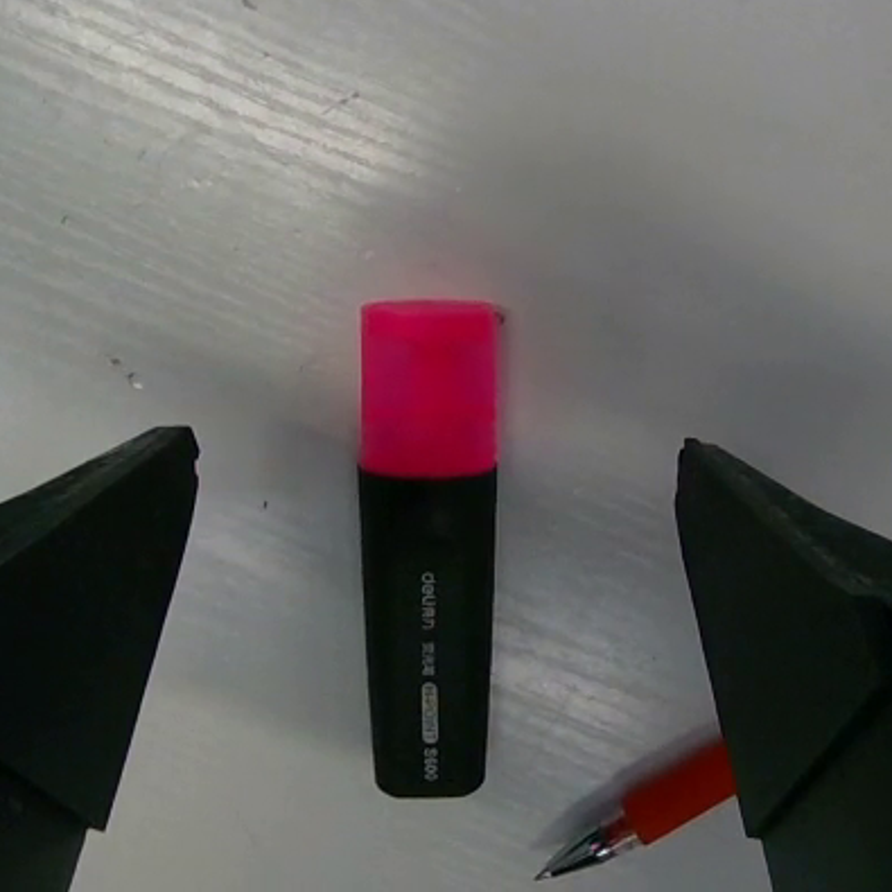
**Question:** I'm about to grab the pink-ended black highlighter at (427, 351). How wide is it in centimetres? Return JSON.
**Answer:** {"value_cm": 2.6}

**Question:** What's the span of the pink-ended black highlighter at (427, 351) along its longest direction in centimetres? Return JSON.
**Answer:** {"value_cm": 10.4}

**Question:** Along the viewing direction, how far away is the pink-ended black highlighter at (427, 351) in centimetres? Return JSON.
**Answer:** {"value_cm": 16.7}

